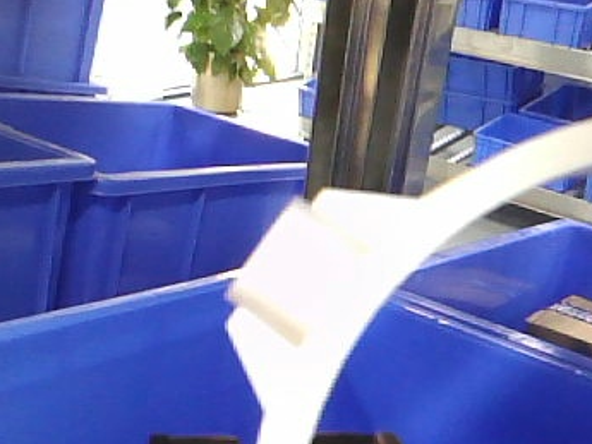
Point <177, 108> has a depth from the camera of 45.4in.
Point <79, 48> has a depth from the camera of 45.9in.
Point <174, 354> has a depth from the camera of 18.9in.
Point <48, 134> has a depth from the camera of 38.9in.
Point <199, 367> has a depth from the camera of 19.8in.
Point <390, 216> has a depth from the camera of 4.5in.
